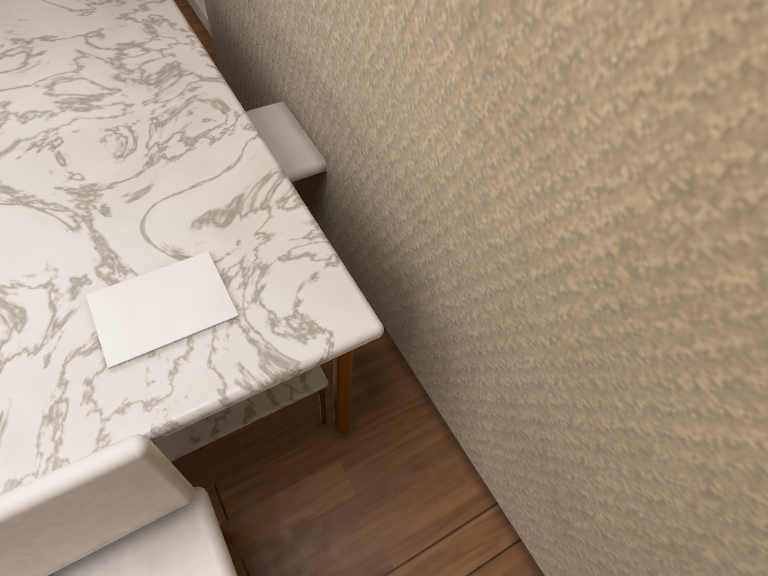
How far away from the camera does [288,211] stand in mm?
1433

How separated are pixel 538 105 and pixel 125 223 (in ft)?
3.545

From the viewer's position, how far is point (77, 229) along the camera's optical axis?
4.413ft

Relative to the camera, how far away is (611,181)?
0.811m

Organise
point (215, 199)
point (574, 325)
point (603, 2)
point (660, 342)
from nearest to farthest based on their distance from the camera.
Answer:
point (603, 2), point (660, 342), point (574, 325), point (215, 199)

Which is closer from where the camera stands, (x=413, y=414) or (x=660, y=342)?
(x=660, y=342)

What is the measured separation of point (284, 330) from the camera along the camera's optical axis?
47.82 inches

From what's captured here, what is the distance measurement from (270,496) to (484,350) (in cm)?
90.9

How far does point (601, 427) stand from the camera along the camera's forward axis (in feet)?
3.523

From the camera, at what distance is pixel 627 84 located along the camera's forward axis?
0.723 metres

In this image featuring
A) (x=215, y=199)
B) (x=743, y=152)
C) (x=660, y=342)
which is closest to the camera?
(x=743, y=152)

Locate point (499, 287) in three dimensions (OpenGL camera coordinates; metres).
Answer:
(0.275, 0.001, -1.219)

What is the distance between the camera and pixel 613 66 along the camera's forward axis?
28.80 inches

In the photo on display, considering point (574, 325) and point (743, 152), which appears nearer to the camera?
point (743, 152)

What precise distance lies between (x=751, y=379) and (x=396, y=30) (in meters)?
0.995

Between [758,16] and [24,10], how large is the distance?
2.346 m

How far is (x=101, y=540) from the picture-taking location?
1.131 meters

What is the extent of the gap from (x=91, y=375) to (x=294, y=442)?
0.872m

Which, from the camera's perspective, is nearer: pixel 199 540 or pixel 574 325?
pixel 574 325

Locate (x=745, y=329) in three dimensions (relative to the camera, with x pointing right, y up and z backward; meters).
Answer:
(0.497, -0.057, -0.705)

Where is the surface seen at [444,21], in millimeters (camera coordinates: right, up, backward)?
(121, 534, -1026)

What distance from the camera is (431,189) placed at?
1330 millimetres

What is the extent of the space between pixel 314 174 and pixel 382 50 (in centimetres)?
76.9
